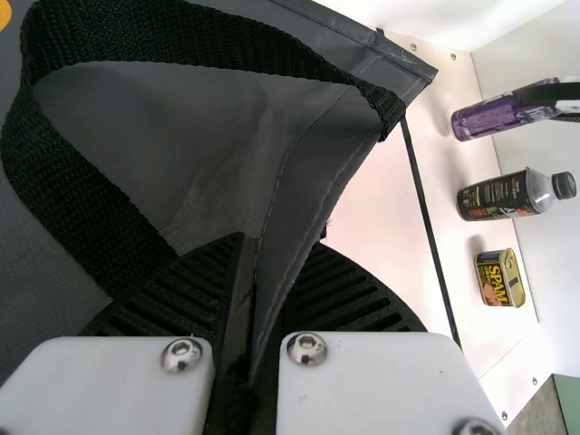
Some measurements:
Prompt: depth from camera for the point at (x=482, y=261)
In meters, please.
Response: 0.626 m

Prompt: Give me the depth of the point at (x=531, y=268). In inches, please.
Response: 28.9 in

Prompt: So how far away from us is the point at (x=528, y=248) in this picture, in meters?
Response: 0.732 m

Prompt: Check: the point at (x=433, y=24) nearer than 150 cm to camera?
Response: yes

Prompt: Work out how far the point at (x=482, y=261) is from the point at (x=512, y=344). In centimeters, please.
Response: 18.7 cm

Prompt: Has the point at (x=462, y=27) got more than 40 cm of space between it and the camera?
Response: yes

